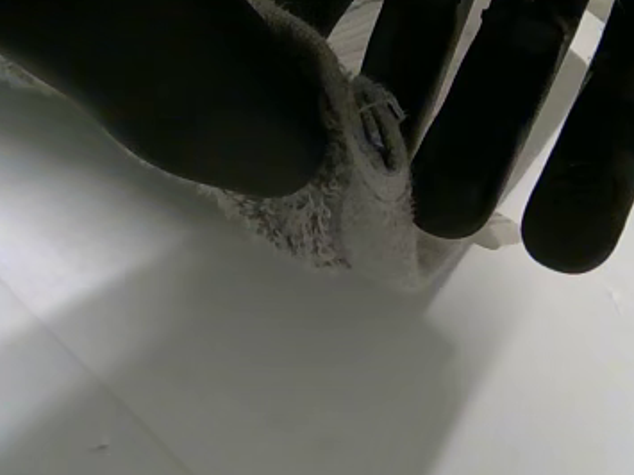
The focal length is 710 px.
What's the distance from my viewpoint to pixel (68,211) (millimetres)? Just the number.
179
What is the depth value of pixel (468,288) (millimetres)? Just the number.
232
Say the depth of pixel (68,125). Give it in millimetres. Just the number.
199
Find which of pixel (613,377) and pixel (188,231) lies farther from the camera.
pixel (613,377)
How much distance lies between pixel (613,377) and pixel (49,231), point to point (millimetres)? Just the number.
182
